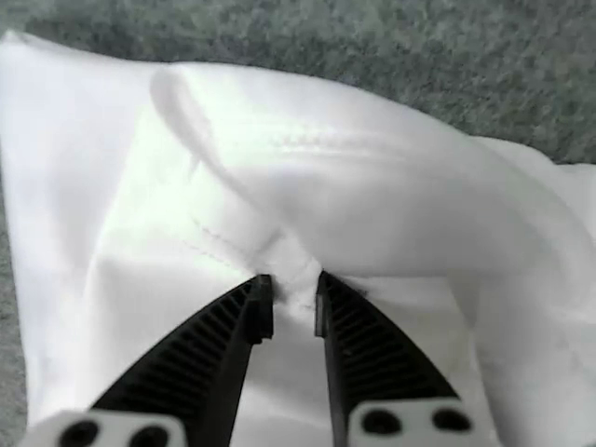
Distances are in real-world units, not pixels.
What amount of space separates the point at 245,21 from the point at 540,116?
3.14 inches

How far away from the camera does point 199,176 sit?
0.392 feet

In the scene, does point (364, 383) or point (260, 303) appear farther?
point (260, 303)

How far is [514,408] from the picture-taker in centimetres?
13.7

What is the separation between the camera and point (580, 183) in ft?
0.375

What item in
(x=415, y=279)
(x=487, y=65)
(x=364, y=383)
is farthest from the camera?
(x=415, y=279)

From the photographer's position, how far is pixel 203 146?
117 mm

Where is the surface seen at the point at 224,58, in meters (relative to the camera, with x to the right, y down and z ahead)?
(-0.015, -0.040, 0.106)

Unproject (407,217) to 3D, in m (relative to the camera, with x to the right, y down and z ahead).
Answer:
(0.033, 0.000, 0.117)

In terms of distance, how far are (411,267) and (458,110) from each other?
4.6 centimetres

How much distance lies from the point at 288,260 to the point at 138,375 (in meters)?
0.053

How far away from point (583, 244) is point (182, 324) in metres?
0.109

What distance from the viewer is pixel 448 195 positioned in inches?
4.46

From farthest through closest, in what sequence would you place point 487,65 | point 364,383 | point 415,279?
point 415,279 → point 487,65 → point 364,383

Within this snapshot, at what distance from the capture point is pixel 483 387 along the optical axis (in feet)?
0.449

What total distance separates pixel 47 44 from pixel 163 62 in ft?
0.093

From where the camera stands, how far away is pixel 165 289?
132 mm

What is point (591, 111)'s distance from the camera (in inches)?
4.37

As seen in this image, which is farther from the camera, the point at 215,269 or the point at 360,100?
the point at 215,269

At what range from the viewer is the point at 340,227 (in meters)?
0.119

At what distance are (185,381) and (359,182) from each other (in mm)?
64

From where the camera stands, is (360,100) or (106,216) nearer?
(360,100)

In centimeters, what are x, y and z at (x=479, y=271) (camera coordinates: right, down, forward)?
(5.6, 1.5, 12.4)
